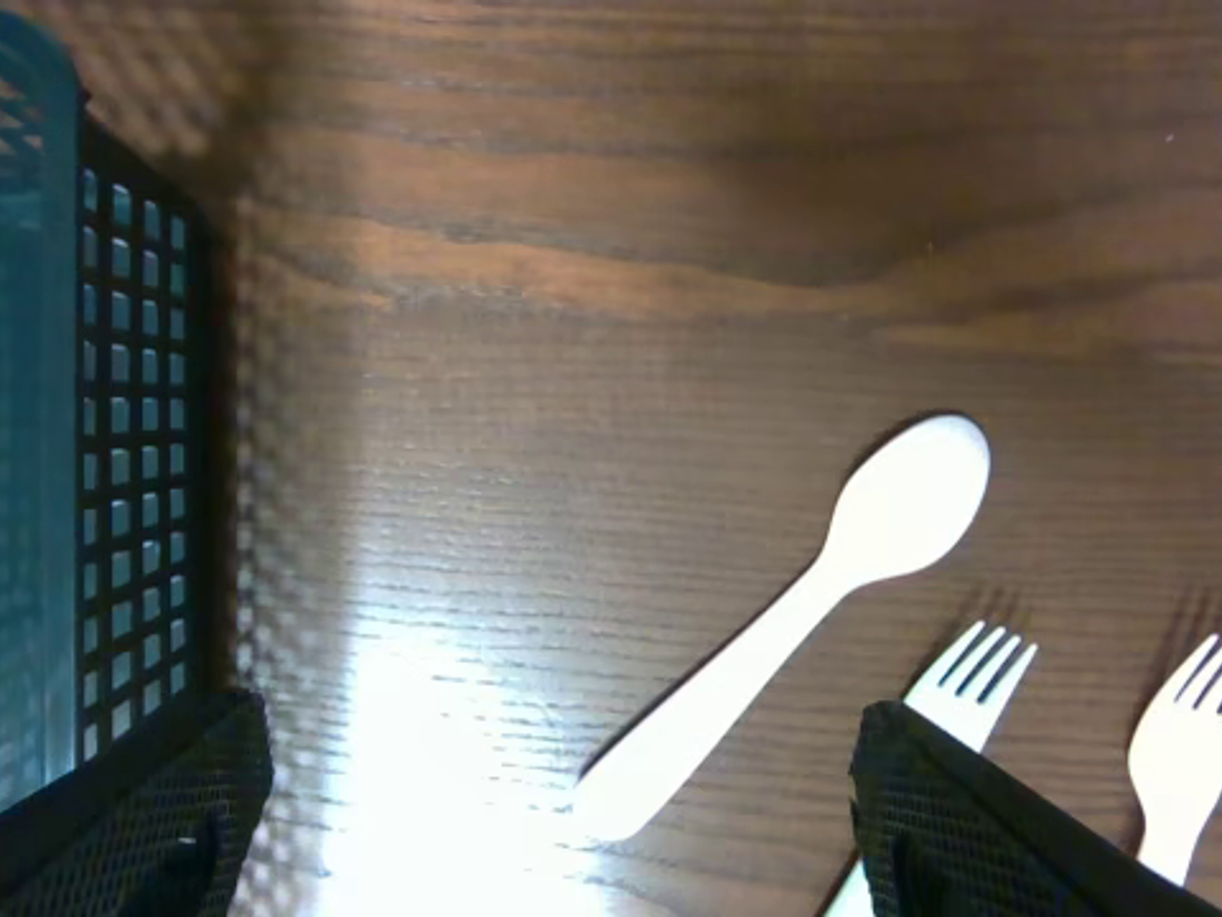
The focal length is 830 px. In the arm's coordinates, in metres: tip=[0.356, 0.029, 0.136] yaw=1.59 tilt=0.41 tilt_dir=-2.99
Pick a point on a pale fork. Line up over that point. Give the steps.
Pale fork: pixel (1187, 734)
Spot straight below the gripper: (586, 564)
Gap right in the image ≈ 0.170 m
Gap up in the image ≈ -0.045 m
Image right, in the arm's axes = (cos(yaw), sin(yaw)) = (cos(1.59), sin(1.59)) = (-0.019, 1.000)
Image up, in the arm's axes = (-sin(yaw), cos(yaw)) = (-1.000, -0.019)
Move = gap right * image right + gap up * image up = 0.170 * (-0.019, 1.000) + (-0.045) * (-1.000, -0.019) = (0.042, 0.171) m
New position = tip + move = (0.356, 0.029) + (0.042, 0.171) = (0.398, 0.200) m
Distance to move = sqrt(0.042^2 + 0.171^2) = 0.176 m
Already lined up (within 0.02 m)? 0.176 >= 0.02, so no
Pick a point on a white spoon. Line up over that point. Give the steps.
White spoon: pixel (910, 497)
Spot straight below the gripper: (586, 564)
Gap right in the image ≈ 0.091 m
Gap up in the image ≈ 0.020 m
Image right, in the arm's axes = (cos(yaw), sin(yaw)) = (cos(1.59), sin(1.59)) = (-0.019, 1.000)
Image up, in the arm's axes = (-sin(yaw), cos(yaw)) = (-1.000, -0.019)
Move = gap right * image right + gap up * image up = 0.091 * (-0.019, 1.000) + 0.020 * (-1.000, -0.019) = (-0.022, 0.091) m
New position = tip + move = (0.356, 0.029) + (-0.022, 0.091) = (0.334, 0.120) m
Distance to move = sqrt((-0.022)^2 + 0.091^2) = 0.094 m
Already lined up (within 0.02 m)? 0.094 >= 0.02, so no
